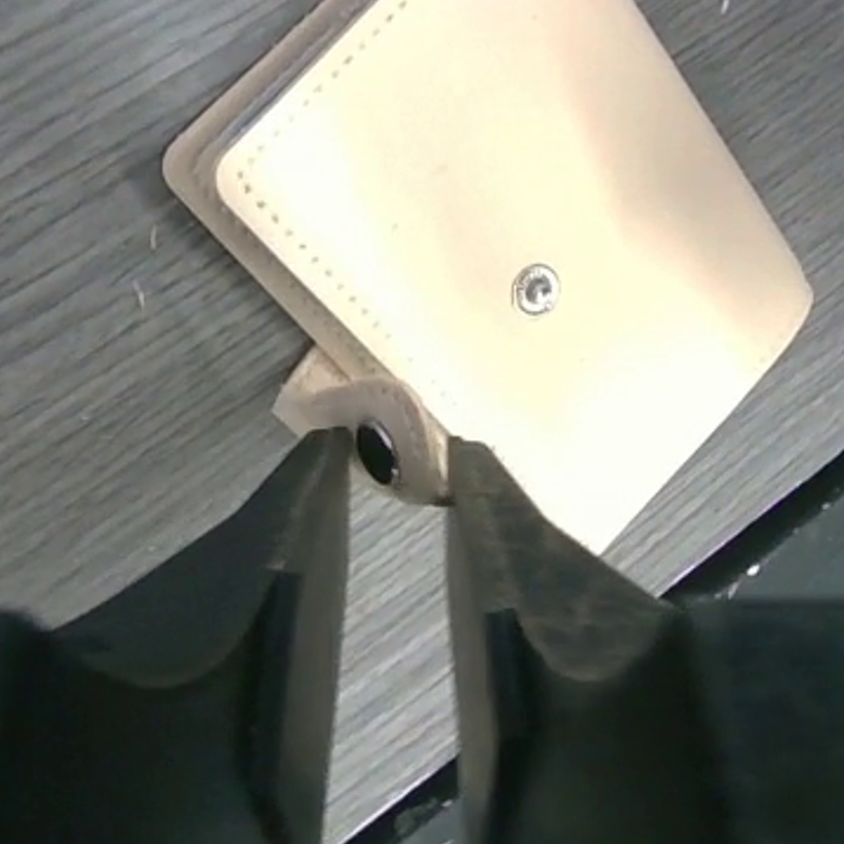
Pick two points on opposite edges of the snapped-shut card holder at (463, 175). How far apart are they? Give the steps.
True size ≈ 10.6 cm
Edges: (322, 3), (647, 500)
Size in the image = sqrt((647 - 322)^2 + (500 - 3)^2) = 594 px
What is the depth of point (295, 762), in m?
0.075
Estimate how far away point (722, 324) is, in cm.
19.0
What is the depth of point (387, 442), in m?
0.143
